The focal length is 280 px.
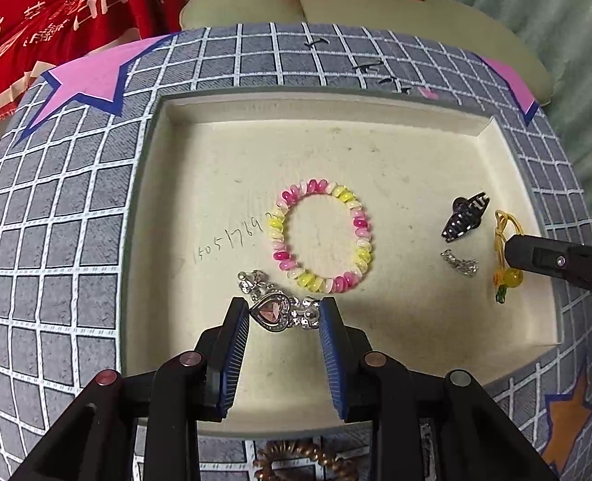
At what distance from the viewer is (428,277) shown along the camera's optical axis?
0.567 ft

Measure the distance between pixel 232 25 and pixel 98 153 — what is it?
21.9 cm

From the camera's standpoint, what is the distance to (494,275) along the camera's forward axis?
0.16m

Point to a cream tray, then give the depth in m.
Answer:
[372, 112], 0.204 m

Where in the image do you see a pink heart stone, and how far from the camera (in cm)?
(275, 313), 13.1 cm

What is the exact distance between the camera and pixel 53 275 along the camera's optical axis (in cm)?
15.1

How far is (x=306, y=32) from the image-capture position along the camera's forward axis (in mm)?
263

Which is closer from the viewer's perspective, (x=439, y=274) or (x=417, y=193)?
(x=439, y=274)

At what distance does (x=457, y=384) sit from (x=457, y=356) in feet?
0.39

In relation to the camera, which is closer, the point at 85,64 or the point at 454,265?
the point at 454,265

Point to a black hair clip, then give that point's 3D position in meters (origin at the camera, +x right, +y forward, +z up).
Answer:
(464,217), at (0.118, 0.172, 0.015)

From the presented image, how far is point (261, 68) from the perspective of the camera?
23.1 cm

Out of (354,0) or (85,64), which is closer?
(85,64)

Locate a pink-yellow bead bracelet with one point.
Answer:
(321, 235)

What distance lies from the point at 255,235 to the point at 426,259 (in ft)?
0.38

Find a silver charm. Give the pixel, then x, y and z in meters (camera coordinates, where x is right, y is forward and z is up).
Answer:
(250, 281), at (-0.026, 0.161, -0.024)

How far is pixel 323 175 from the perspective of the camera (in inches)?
7.51

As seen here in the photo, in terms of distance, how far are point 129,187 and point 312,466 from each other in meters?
0.23

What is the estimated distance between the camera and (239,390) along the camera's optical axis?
0.464 ft

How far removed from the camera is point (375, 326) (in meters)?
0.16

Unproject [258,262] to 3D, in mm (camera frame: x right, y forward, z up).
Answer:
(-22, 166, -13)

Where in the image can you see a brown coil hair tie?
[306,472]

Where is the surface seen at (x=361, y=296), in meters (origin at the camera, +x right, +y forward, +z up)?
(0.039, 0.165, -0.033)
